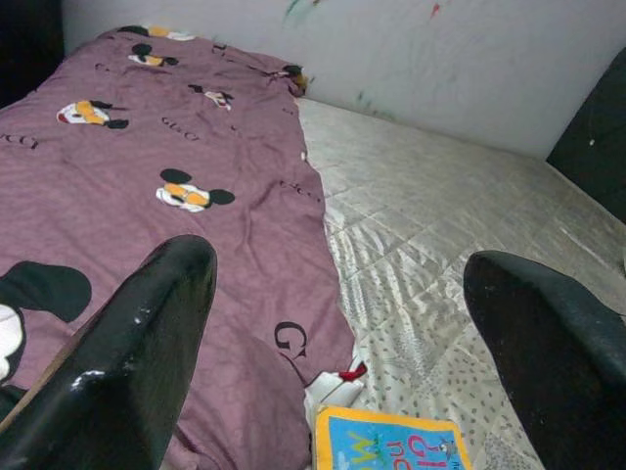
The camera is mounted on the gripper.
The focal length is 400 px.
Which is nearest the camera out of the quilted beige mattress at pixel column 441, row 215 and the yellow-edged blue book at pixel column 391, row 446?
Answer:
The yellow-edged blue book
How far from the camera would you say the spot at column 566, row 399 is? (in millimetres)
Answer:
Roughly 64 mm
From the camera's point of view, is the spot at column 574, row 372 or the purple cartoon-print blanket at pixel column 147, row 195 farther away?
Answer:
The purple cartoon-print blanket at pixel column 147, row 195
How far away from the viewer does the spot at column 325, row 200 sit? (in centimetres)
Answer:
Roughly 86.6 cm
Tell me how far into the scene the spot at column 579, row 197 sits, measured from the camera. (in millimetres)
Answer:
Roughly 1416 mm
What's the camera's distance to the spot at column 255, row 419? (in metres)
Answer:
Roughly 0.339 m
